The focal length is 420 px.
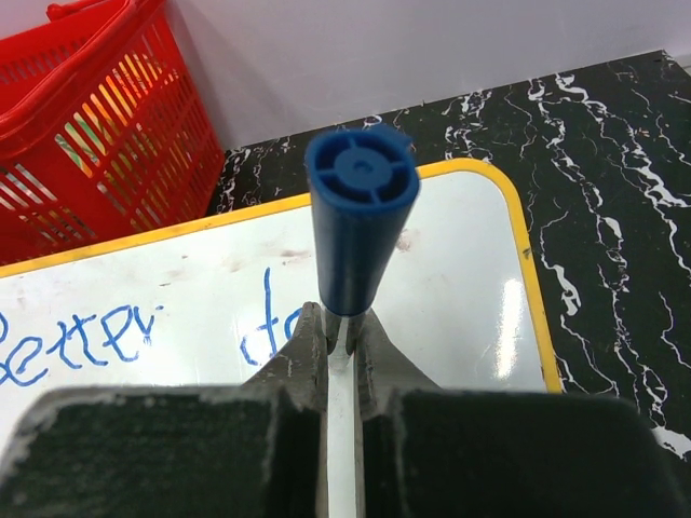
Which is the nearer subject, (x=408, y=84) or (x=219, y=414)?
(x=219, y=414)

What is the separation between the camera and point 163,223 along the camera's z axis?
1.512 feet

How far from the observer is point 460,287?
7.16 inches

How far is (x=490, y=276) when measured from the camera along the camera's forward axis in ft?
0.589

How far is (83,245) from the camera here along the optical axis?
1.303ft

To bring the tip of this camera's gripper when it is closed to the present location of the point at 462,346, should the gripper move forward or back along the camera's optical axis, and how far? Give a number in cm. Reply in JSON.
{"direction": "forward", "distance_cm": 3.3}

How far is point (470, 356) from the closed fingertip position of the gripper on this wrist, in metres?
0.066

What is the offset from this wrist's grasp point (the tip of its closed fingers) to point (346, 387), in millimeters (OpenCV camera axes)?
(0, 37, 42)

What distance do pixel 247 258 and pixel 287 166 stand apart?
41.7cm

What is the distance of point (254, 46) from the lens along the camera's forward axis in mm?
546

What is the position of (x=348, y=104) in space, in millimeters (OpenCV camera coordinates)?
(-2, -228, 604)

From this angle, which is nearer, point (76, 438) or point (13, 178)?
point (76, 438)

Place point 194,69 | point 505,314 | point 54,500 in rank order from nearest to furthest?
point 54,500
point 505,314
point 194,69

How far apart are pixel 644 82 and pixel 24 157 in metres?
0.635

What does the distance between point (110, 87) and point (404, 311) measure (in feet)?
1.211

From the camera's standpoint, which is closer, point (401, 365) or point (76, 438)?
point (76, 438)

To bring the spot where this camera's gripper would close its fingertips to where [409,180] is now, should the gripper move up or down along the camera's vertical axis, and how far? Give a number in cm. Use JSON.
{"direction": "up", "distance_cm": 2.9}

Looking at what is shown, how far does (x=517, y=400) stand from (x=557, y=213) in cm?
42.5

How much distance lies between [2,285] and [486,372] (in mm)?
247

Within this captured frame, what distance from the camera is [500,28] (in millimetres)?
519

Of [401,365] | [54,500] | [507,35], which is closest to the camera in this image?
[54,500]

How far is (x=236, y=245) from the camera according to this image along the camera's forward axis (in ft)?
0.655

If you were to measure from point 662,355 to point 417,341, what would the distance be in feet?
0.753

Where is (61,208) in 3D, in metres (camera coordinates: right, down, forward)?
(-0.249, -0.047, 0.361)

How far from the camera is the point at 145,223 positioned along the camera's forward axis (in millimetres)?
432

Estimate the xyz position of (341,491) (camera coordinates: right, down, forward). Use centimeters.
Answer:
(-0.4, 10.4, 19.2)

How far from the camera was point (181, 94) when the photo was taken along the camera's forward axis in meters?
0.524
